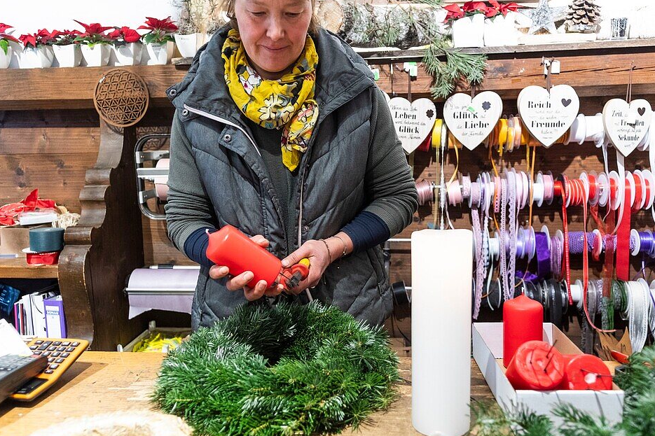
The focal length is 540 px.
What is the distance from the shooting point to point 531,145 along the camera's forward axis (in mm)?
2324

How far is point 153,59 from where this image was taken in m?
2.28

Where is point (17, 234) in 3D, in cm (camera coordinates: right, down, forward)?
(-128, 7, 223)

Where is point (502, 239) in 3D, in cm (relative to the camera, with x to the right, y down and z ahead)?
(74, 9, 230)

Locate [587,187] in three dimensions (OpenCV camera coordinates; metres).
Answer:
(1.09, -0.13, 2.26)

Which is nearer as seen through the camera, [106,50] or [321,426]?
[321,426]

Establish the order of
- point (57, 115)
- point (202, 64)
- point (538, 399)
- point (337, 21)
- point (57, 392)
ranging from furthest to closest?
point (57, 115) > point (337, 21) > point (202, 64) > point (57, 392) > point (538, 399)

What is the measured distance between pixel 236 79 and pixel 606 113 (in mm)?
1585

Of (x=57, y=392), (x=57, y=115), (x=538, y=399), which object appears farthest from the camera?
(x=57, y=115)

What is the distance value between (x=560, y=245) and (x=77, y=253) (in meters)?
1.98

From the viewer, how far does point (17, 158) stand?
2.60 m

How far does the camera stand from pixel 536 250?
7.59ft

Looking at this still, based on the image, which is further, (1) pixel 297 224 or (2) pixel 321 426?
(1) pixel 297 224

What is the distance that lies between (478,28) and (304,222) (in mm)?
1274

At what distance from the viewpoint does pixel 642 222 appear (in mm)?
2472

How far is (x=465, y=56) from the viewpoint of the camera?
83.0 inches

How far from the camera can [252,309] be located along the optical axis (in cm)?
102

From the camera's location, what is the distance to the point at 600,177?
2.29 m

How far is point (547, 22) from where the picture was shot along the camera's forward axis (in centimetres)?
210

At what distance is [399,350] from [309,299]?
16.0 inches

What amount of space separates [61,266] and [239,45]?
125 centimetres

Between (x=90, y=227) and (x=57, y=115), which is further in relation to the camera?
(x=57, y=115)

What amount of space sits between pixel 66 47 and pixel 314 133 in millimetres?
1566
